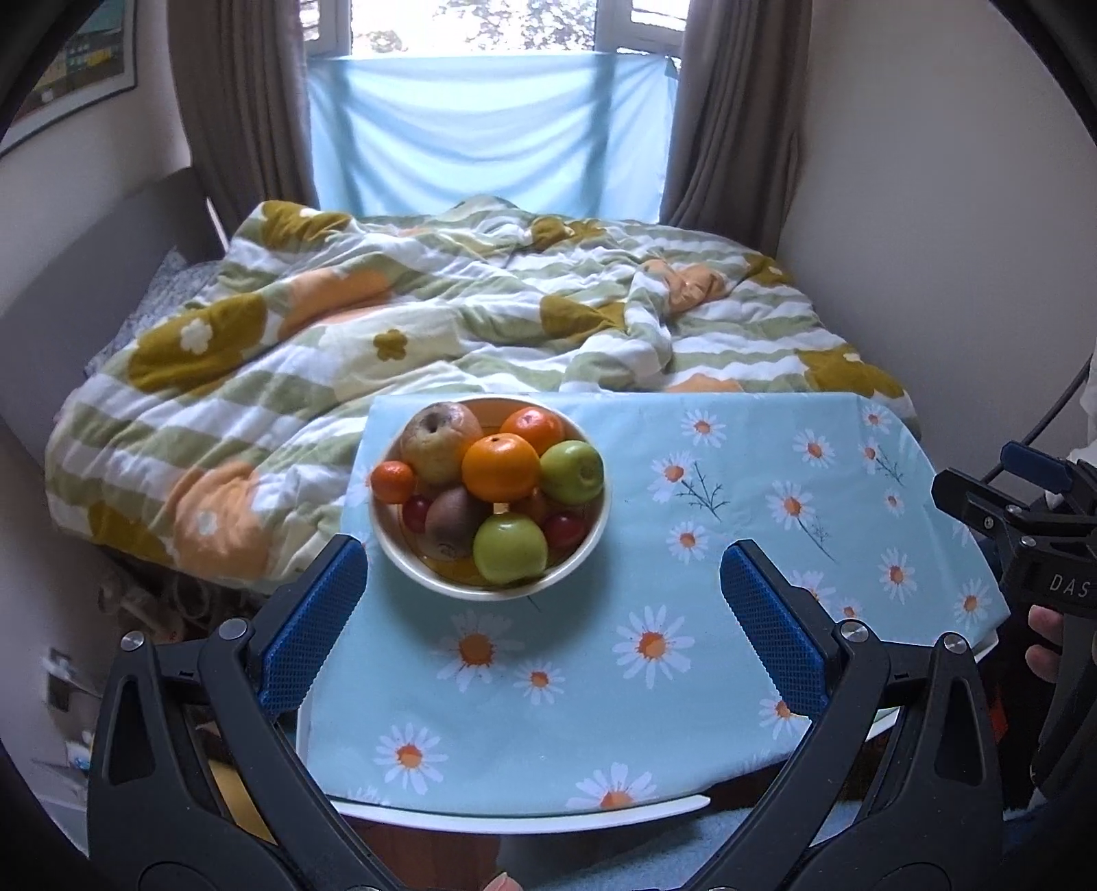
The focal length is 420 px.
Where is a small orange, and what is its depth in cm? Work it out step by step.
Pixel: (500, 468)
Opposite edges: (461, 466), (539, 469)
Size in pixels = √((539 - 461)² + (469 - 466)²) = 78 px
True size ≈ 5.8 cm
Depth = focal length × true size / size in pixels = 420 × 5.8 / 78 = 31.2 cm
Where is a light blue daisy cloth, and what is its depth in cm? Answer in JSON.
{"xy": [626, 688], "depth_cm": 25.9}
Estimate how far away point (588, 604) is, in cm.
30.6
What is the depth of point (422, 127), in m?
1.18
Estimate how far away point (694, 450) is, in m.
0.42
